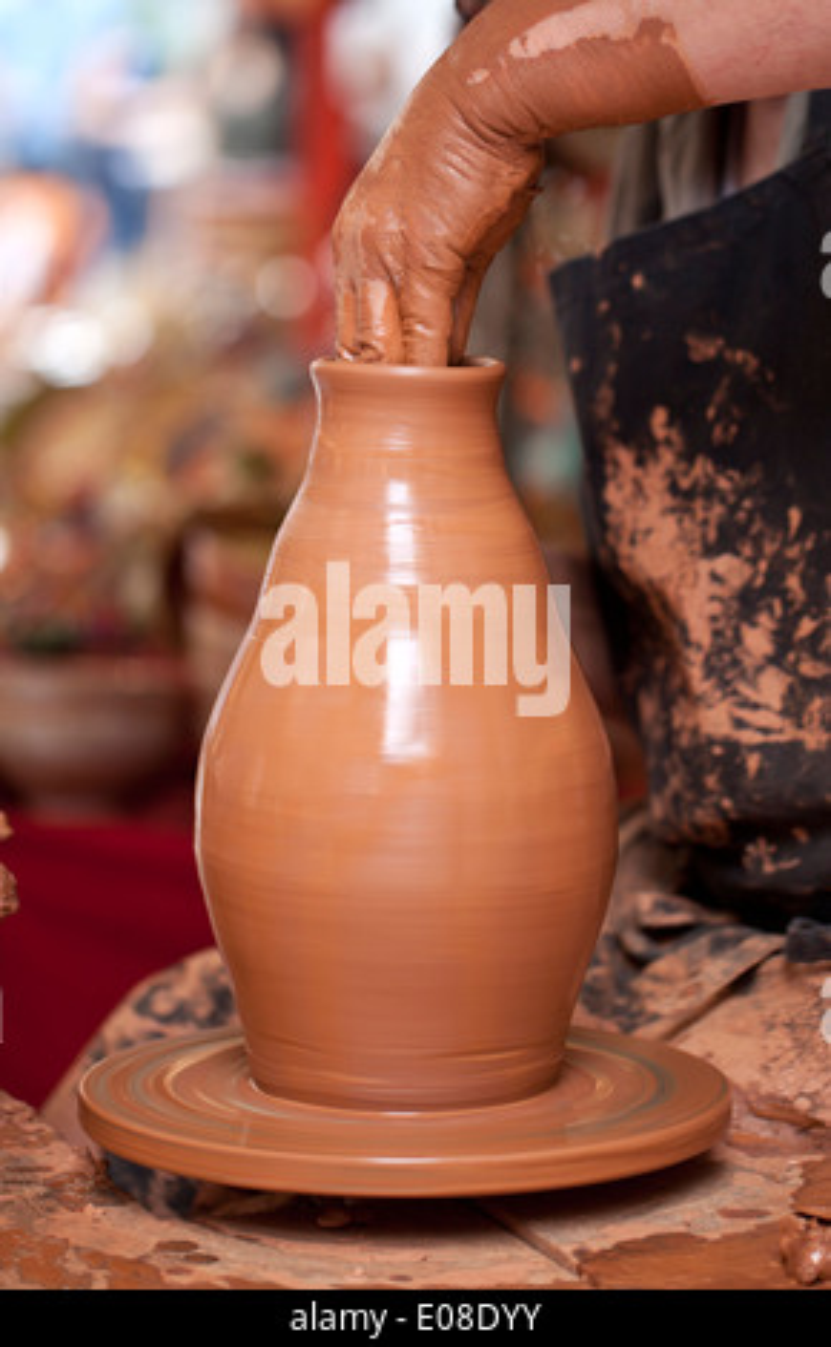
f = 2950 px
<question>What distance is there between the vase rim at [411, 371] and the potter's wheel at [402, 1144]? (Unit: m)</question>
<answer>0.32 metres</answer>
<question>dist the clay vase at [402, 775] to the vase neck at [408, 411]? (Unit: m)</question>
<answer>0.16 metres</answer>
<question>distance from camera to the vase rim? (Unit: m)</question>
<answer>1.25 metres</answer>
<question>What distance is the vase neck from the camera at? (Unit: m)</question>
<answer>1.25 metres</answer>
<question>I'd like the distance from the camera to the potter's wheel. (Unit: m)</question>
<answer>1.20 metres</answer>
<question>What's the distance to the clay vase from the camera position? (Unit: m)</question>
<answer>1.22 metres</answer>
